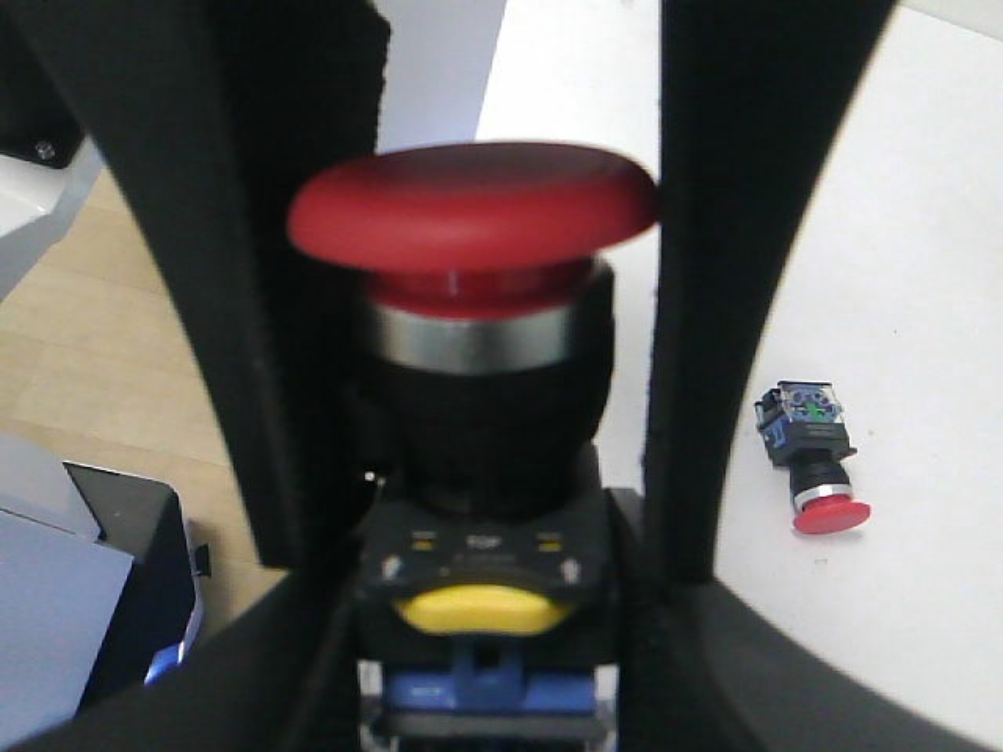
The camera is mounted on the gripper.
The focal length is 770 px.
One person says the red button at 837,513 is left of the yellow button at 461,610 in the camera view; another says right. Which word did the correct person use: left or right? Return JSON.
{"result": "right"}
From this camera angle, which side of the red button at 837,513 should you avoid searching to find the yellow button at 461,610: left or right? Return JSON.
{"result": "right"}
